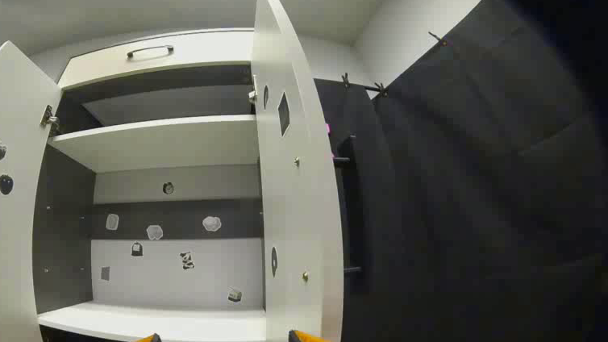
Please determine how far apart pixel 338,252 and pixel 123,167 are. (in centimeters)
~69.9 cm
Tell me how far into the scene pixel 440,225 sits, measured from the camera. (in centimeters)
~80.5 cm
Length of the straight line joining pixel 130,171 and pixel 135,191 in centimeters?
~8.0 cm
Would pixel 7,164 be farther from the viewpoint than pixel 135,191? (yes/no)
no
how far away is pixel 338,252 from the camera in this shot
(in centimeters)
~16.0 cm
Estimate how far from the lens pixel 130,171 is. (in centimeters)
~64.5 cm
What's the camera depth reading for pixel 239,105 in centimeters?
~69.6 cm
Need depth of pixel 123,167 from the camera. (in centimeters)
~60.7 cm
